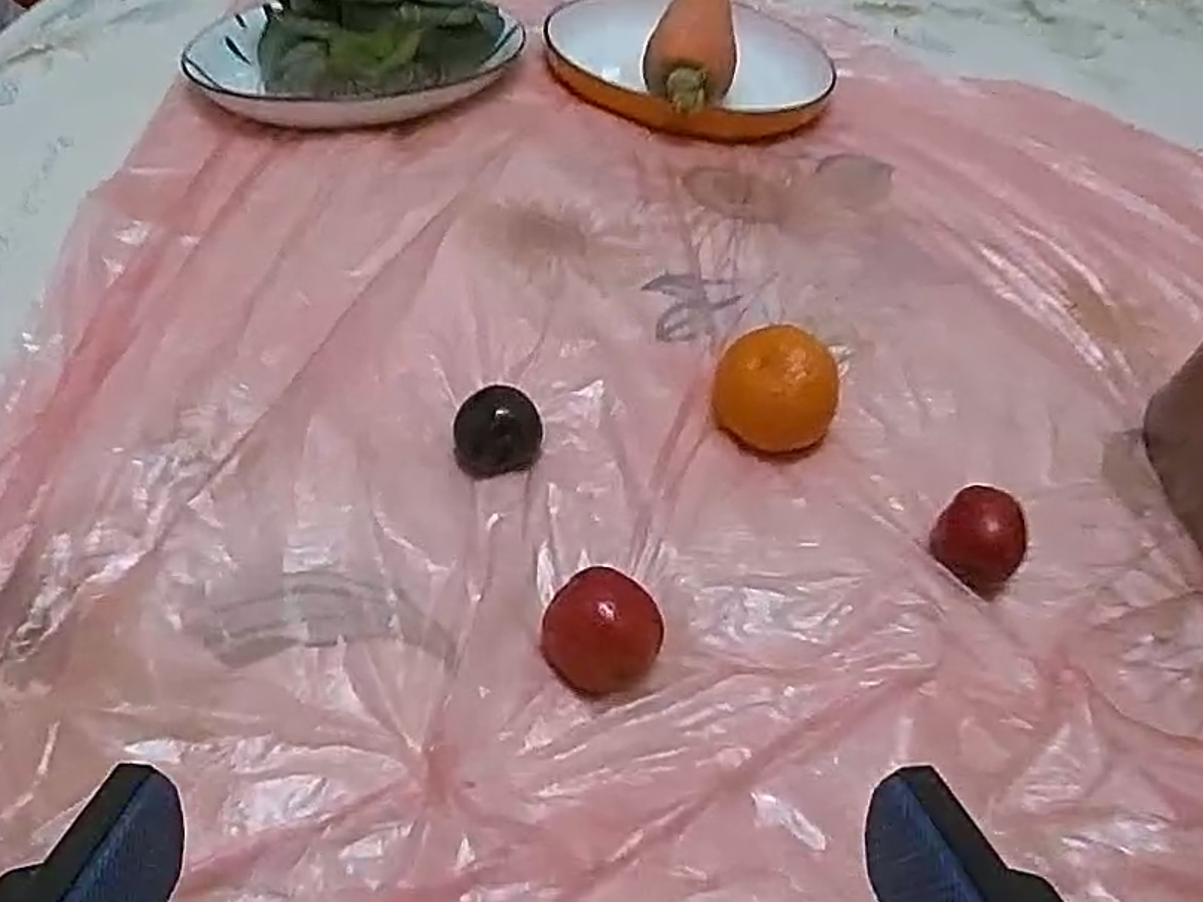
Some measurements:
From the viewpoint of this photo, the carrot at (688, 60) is 41.4 centimeters away.
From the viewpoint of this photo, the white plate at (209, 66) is 45.0 centimeters away.
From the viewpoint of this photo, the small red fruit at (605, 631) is 24.7 centimeters away.
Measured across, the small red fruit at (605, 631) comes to 3.3 centimeters.
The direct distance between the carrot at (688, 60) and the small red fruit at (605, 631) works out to 31.8 centimeters.
